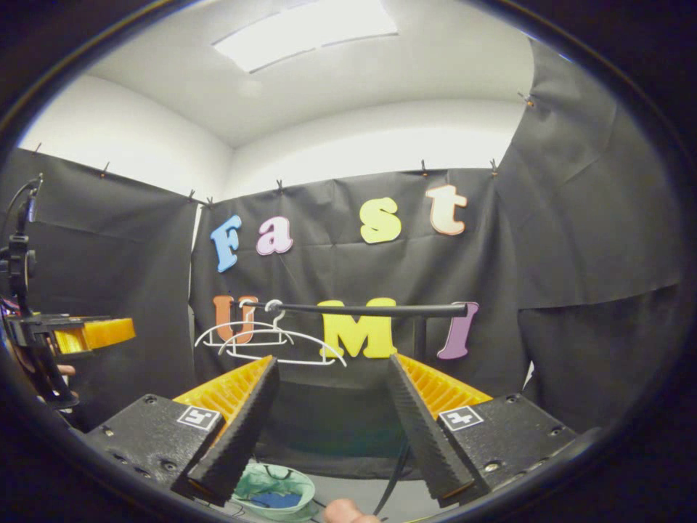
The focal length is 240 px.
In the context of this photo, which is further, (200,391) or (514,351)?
(514,351)

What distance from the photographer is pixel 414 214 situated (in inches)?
33.11

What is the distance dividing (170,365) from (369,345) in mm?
904

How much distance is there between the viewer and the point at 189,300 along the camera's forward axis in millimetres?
863

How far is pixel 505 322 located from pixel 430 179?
688 mm

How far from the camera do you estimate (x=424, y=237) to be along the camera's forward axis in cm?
80.4

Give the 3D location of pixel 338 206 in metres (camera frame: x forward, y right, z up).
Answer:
(0.912, -0.037, 0.250)

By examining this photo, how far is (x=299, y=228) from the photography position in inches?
36.44

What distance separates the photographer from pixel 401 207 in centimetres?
85.5

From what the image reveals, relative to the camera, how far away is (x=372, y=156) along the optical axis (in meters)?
1.073

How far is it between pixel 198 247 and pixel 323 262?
596 millimetres

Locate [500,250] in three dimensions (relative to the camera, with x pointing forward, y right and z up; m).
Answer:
(0.732, 0.567, 0.048)

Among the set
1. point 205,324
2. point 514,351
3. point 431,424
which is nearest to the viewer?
point 431,424

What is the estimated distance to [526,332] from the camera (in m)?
0.634

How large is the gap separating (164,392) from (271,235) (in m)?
1.011

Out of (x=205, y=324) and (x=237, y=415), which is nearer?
(x=237, y=415)

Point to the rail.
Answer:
[367,309]

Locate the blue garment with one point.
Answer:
(274,500)

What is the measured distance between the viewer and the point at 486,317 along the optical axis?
0.719 meters
